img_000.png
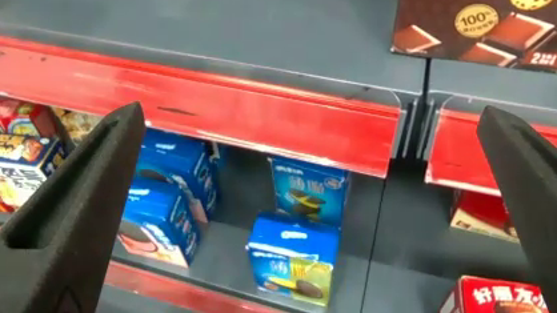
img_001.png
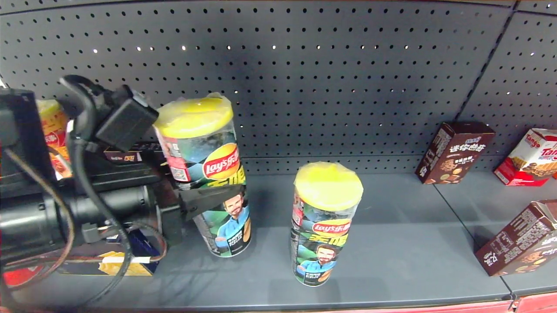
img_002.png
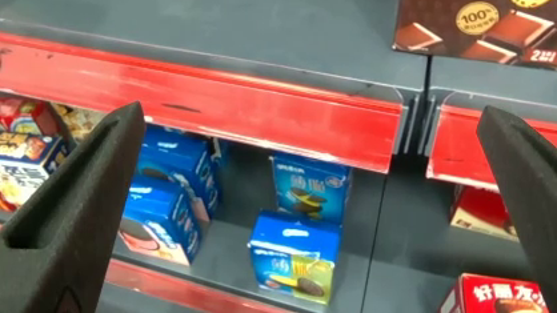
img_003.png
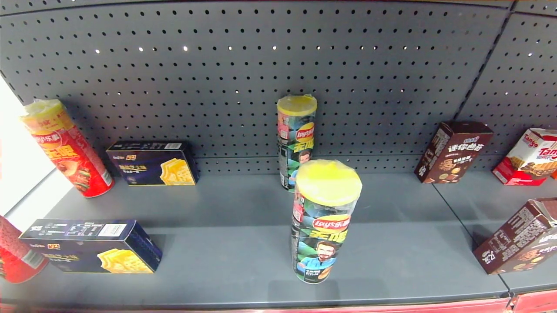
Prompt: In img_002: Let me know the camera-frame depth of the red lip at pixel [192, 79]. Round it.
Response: 26cm

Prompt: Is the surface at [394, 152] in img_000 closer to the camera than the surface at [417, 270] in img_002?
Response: yep

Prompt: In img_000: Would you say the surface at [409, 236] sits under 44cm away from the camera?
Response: nope

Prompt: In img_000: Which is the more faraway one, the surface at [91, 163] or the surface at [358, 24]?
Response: the surface at [358, 24]

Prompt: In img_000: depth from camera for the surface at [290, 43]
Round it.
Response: 25cm

